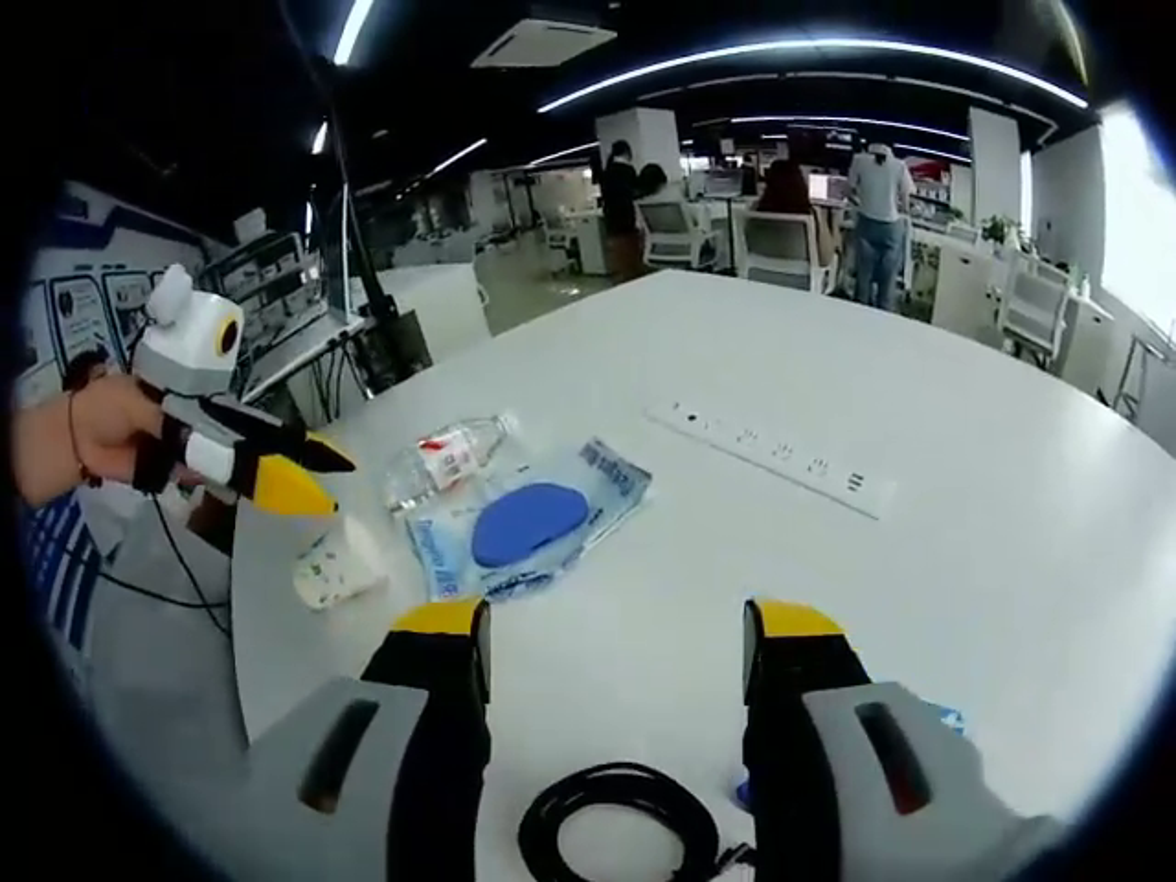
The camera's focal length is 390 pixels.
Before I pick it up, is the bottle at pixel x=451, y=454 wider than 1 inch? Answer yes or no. Yes
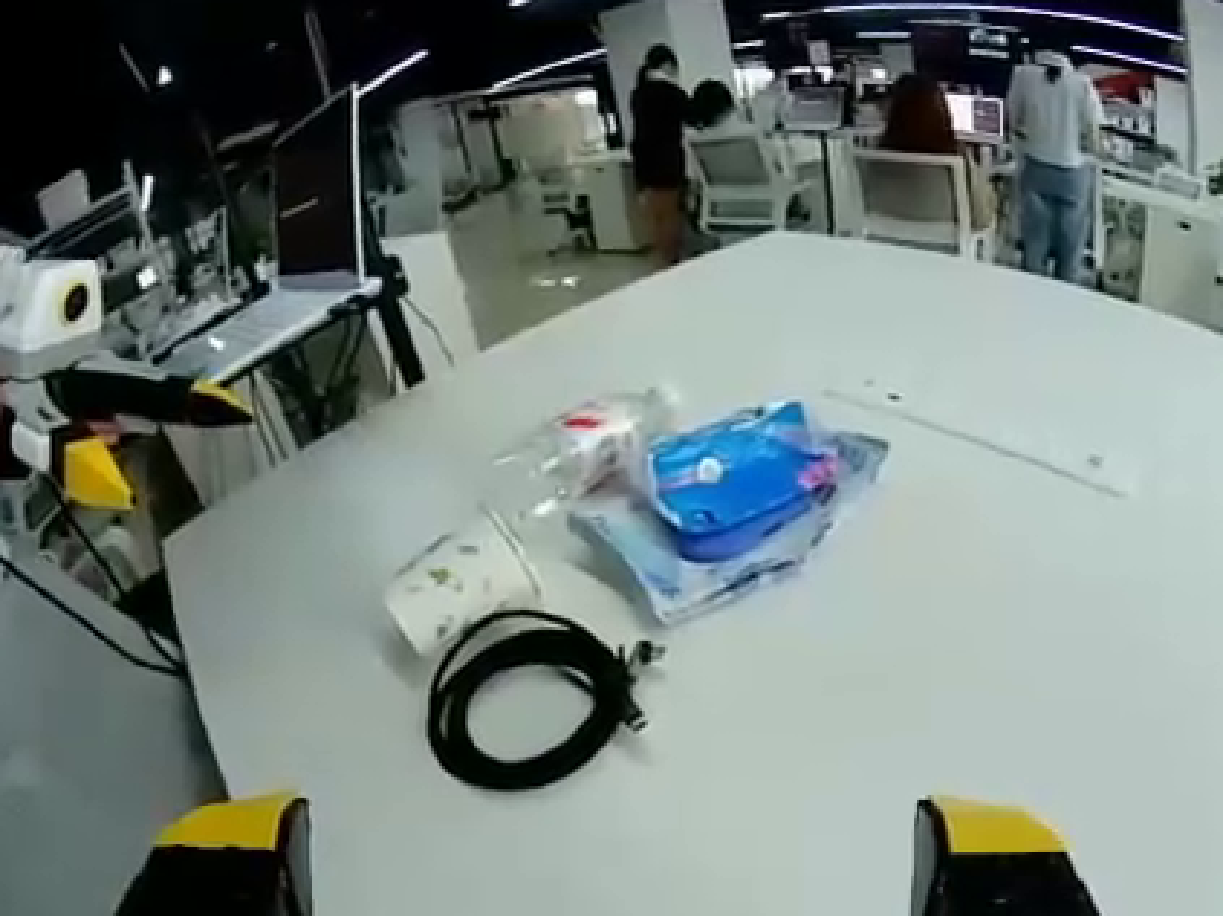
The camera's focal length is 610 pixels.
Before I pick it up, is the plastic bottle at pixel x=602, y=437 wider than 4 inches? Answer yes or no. No
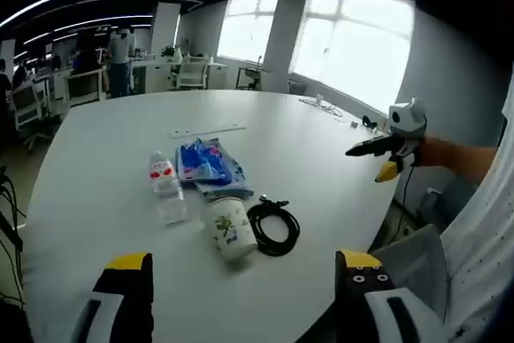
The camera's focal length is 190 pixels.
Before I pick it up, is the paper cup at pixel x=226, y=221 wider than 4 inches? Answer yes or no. No
